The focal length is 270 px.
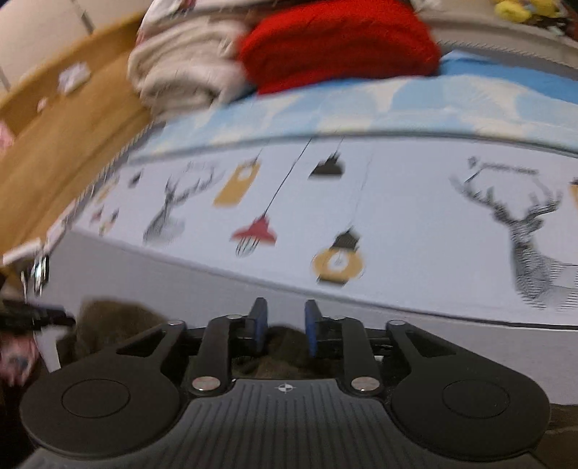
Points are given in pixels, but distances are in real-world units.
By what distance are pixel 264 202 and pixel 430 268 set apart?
10.62 inches

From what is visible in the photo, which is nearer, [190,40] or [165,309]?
[165,309]

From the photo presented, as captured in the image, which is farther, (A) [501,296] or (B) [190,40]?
(B) [190,40]

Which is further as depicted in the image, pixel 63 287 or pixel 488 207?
pixel 63 287

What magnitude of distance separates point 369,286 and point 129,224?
53.9 centimetres

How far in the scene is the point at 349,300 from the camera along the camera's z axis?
27.9 centimetres

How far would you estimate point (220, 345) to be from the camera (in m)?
0.075

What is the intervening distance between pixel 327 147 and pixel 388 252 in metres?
0.263

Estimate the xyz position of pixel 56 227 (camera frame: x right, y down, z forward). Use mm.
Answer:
(-896, -60, 770)

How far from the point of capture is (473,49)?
61.4cm

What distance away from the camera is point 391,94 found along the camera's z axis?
52.3cm

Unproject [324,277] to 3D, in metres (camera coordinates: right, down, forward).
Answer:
(0.044, 0.040, 0.308)

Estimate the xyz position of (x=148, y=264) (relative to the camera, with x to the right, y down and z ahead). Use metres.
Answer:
(-0.246, 0.040, 0.437)

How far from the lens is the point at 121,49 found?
0.828 meters

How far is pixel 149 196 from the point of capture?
60.9cm

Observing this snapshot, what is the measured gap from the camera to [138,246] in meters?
0.484

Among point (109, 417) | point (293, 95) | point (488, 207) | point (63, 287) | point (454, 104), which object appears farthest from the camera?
point (293, 95)

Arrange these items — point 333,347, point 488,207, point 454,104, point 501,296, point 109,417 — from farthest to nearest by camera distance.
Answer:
1. point 454,104
2. point 488,207
3. point 501,296
4. point 333,347
5. point 109,417

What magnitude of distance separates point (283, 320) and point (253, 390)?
0.785ft

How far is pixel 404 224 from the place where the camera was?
0.314 metres

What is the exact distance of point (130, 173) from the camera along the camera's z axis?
77.8 centimetres

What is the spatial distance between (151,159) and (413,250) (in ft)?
2.682

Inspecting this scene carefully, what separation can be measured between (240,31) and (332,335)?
0.934 metres
